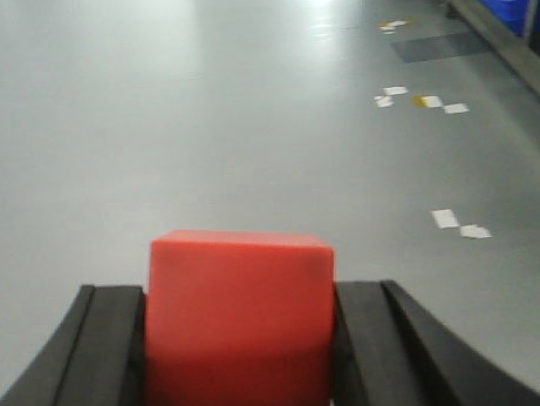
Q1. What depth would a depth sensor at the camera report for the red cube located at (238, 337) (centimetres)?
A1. 11 cm or so.

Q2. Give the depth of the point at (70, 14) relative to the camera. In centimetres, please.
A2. Close to 282 cm.

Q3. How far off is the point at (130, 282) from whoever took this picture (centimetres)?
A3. That's 139 cm.

